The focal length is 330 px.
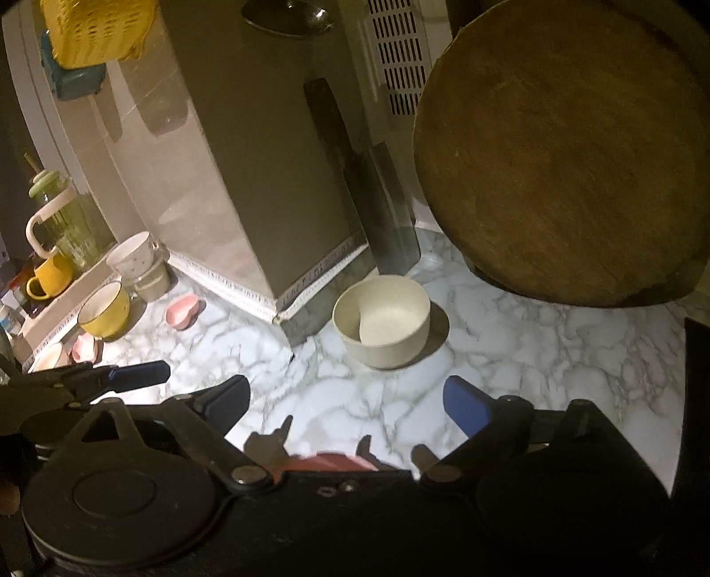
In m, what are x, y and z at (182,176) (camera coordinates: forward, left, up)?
(0.345, 0.202, 0.152)

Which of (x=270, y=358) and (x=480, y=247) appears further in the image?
(x=270, y=358)

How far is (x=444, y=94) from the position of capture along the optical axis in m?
0.265

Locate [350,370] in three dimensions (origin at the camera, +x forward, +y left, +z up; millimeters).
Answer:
(392, -2, -82)

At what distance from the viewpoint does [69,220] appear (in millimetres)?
512

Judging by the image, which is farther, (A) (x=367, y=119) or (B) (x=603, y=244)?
(A) (x=367, y=119)

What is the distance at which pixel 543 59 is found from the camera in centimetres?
19.5

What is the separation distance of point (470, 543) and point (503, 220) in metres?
0.364

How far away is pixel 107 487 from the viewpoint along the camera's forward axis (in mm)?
42

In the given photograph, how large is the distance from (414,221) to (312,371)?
0.894ft

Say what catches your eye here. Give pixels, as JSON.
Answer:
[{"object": "pink bowl", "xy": [331, 462]}]

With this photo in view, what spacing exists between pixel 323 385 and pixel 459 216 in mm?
256

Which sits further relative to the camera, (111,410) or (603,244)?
(603,244)

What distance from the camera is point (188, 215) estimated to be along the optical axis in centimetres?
41.2

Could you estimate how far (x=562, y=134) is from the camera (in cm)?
23.9

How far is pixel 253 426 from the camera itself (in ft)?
1.178

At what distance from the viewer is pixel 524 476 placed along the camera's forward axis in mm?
51

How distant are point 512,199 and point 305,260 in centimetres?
26.1
